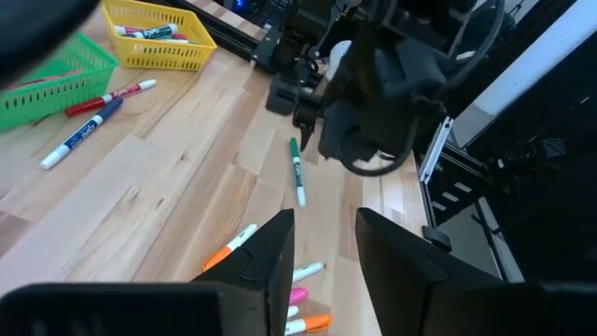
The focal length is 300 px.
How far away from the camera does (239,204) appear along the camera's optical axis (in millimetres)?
390

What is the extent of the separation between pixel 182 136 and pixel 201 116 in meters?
0.06

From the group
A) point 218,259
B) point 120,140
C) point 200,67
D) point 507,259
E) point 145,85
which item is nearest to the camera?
point 218,259

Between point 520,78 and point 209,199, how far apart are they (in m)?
3.60

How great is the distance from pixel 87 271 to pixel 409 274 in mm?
302

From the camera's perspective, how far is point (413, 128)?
25.0cm

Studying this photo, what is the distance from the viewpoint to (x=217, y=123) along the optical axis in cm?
47.0

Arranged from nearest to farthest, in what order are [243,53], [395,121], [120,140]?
[395,121]
[120,140]
[243,53]

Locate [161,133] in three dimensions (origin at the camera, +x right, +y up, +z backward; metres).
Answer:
(-0.188, 0.050, -0.408)

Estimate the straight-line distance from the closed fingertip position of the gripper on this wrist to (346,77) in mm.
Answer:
230

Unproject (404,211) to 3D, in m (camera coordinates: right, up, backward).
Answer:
(0.187, -0.073, -0.542)

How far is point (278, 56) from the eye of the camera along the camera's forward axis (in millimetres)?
625

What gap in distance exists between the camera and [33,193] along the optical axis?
11.36 inches

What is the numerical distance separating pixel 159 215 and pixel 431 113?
292 mm

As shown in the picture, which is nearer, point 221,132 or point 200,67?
point 221,132

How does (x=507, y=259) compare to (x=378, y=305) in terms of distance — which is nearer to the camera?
(x=378, y=305)

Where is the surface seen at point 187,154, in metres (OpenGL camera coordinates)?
(-0.152, 0.022, -0.405)

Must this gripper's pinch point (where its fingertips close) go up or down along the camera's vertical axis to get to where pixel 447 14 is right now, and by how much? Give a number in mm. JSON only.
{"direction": "up", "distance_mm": 148}

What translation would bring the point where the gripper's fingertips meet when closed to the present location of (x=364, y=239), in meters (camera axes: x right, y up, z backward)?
(0.010, -0.003, 0.013)

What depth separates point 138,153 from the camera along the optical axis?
1.218 feet

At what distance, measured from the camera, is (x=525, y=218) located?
2.22 m

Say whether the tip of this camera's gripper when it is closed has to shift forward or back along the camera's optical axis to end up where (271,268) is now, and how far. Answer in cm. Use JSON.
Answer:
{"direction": "back", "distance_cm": 4.5}

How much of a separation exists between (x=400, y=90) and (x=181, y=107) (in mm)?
346

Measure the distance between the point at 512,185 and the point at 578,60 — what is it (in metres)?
2.47

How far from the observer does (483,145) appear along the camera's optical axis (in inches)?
113.25

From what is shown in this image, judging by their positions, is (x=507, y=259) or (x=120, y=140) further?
(x=507, y=259)

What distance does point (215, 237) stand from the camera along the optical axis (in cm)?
34.6
